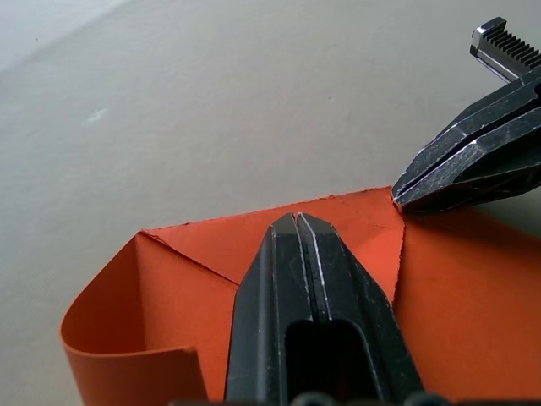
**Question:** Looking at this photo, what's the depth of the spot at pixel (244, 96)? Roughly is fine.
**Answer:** The range from the camera to the spot at pixel (244, 96) is 15 centimeters.

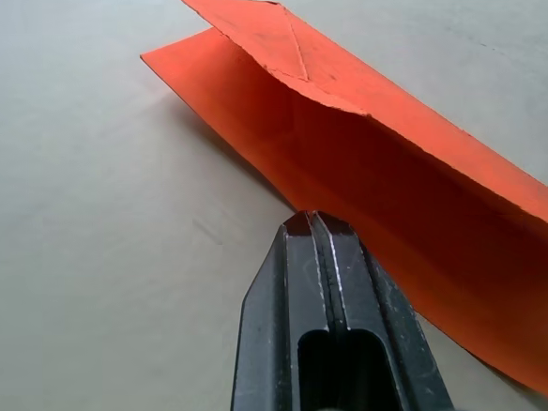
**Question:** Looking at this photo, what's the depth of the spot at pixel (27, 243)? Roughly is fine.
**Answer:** The range from the camera to the spot at pixel (27, 243) is 9 centimeters.

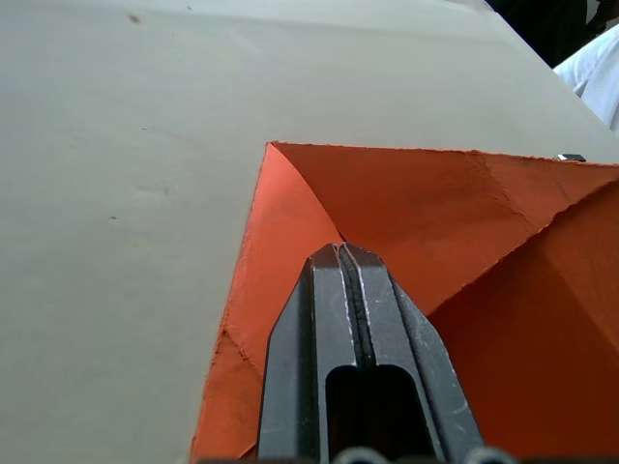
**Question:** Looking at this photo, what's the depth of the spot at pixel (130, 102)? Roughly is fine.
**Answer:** The range from the camera to the spot at pixel (130, 102) is 12 centimeters.

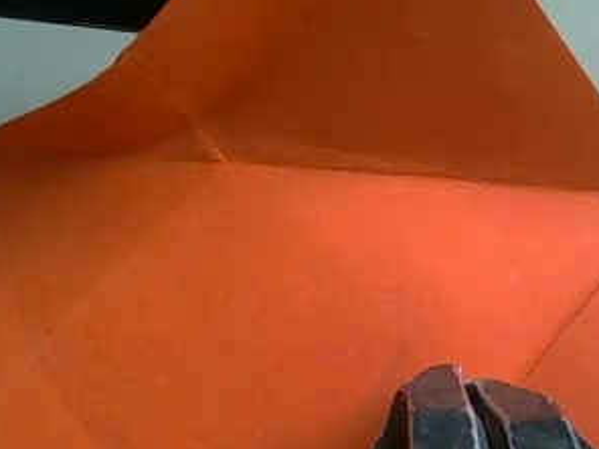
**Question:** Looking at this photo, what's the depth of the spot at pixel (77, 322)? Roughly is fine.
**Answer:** The range from the camera to the spot at pixel (77, 322) is 12 centimeters.

